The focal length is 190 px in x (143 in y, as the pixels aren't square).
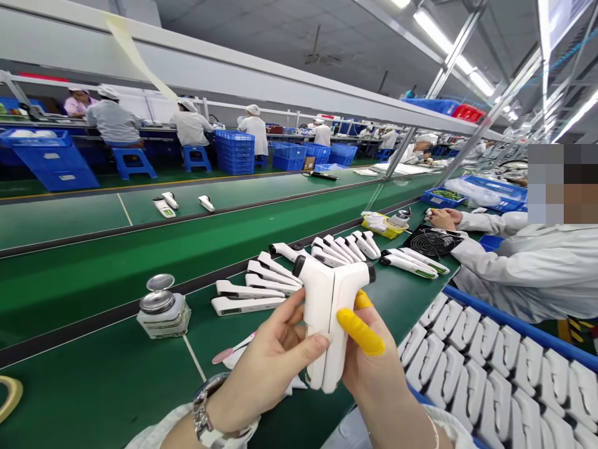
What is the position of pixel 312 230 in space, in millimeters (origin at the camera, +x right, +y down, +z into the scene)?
(47, 29, 680)

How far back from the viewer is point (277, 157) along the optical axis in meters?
3.811

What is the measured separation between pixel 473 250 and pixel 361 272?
2.193ft

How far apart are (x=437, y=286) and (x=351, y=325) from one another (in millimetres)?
506

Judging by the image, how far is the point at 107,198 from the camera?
765mm

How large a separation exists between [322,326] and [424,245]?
23.52 inches

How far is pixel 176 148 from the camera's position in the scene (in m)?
4.041

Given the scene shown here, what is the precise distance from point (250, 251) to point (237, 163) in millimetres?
3002

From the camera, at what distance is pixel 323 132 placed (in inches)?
160.28

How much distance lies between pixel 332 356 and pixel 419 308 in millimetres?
397

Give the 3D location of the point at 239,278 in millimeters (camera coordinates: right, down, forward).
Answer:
(-138, 164, 445)

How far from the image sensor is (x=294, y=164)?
3906 mm

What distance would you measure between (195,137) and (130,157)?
3.205 feet

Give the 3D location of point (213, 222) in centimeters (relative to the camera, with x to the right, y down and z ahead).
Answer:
(-31.1, -1.1, 69.6)

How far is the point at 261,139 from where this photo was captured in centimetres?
326.3

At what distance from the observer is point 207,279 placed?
43.1 centimetres

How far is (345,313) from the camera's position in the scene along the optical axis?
16.6cm

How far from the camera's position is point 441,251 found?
2.077 ft
